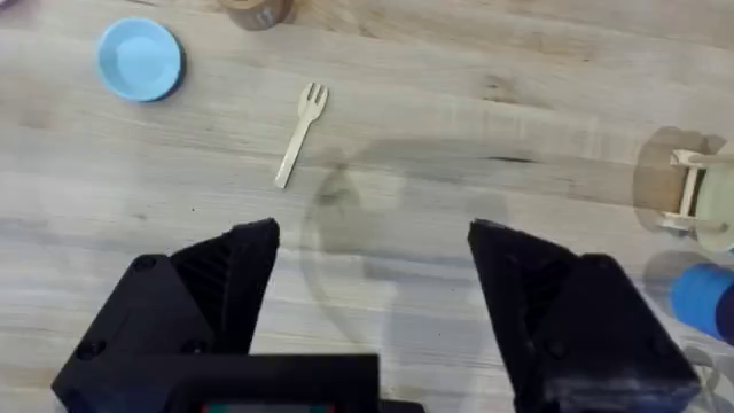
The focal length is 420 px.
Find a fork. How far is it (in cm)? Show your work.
Position in the image: (314, 95)
Edge pixels: (278, 187), (319, 84)
Span in the image = √((319 - 278)² + (187 - 84)²) = 111 px
Real span ≈ 11.3 cm
Depth = focal length · real span / span in the image = 420 · 11.3 / 111 = 42.8 cm
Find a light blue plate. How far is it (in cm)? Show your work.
Position in the image: (139, 51)
Edge pixels: (98, 59), (180, 59)
Span in the image = 180 - 98 = 82 px
Real span ≈ 7.8 cm
Depth = focal length · real span / span in the image = 420 · 7.8 / 82 = 40.0 cm
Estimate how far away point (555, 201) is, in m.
0.453
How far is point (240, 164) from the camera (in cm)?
42.9
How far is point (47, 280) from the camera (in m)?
0.428
